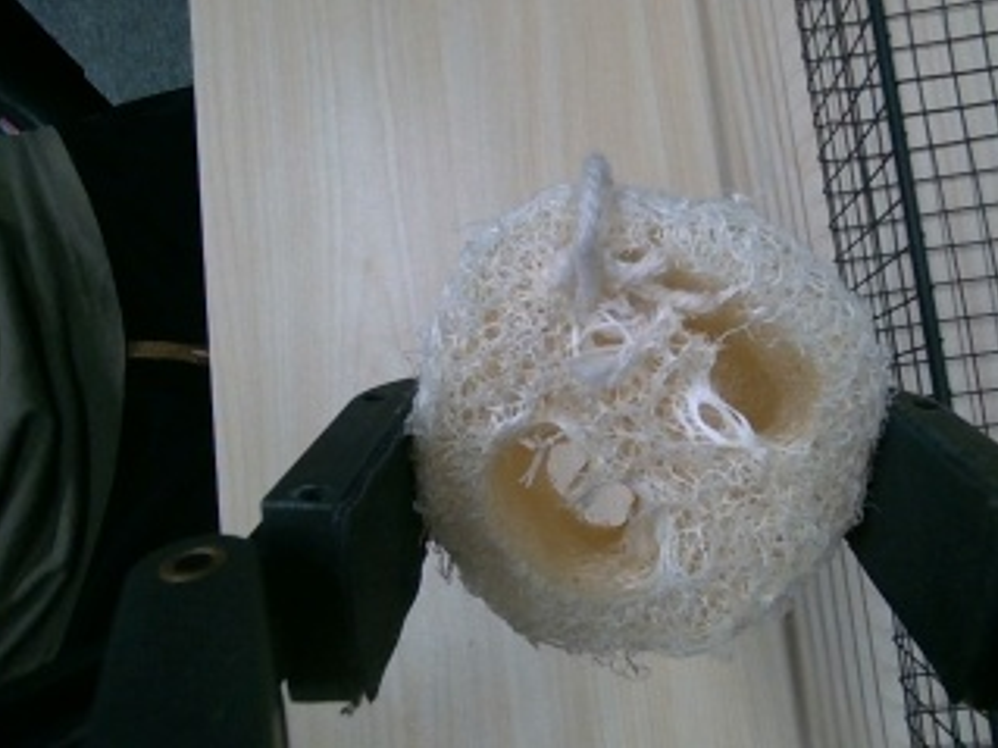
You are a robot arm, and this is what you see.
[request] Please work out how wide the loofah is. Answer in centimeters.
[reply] 5.0 cm
